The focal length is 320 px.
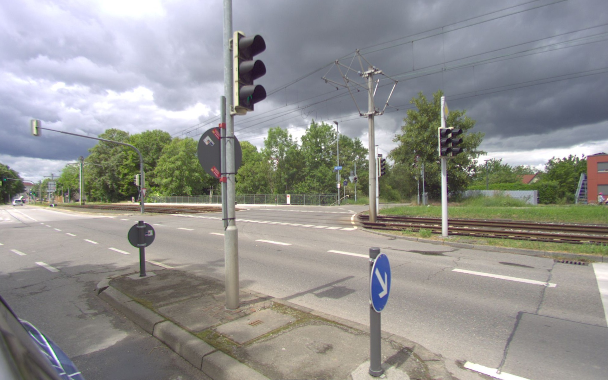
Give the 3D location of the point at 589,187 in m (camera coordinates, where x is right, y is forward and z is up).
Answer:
(38.42, 41.86, 0.22)

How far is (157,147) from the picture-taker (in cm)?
7579

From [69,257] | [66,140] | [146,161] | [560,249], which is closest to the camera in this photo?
[560,249]

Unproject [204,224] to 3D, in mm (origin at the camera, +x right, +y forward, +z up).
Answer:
(-5442, 18165, -1972)

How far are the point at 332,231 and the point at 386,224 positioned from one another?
4688mm

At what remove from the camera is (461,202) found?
2592cm

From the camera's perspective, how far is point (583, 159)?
48997mm

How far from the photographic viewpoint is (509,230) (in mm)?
12723

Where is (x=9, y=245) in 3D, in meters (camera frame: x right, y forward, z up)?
(-11.04, 12.01, -2.10)

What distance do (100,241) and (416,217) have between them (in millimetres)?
15619

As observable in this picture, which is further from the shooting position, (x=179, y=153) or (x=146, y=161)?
(x=146, y=161)

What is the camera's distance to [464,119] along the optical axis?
27354 millimetres

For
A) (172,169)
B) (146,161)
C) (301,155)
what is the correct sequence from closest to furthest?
(301,155) < (172,169) < (146,161)

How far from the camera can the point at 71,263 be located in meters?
8.00

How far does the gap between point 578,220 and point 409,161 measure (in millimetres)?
13423

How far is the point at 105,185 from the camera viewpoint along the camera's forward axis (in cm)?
7392

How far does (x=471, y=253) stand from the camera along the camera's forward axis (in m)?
7.88

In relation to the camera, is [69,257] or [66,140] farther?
[66,140]

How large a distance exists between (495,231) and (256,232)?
937 centimetres

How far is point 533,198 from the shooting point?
1100 inches

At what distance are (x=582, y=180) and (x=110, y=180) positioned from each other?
88781 millimetres

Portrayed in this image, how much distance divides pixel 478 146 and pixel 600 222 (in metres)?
15.3

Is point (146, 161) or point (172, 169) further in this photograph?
point (146, 161)
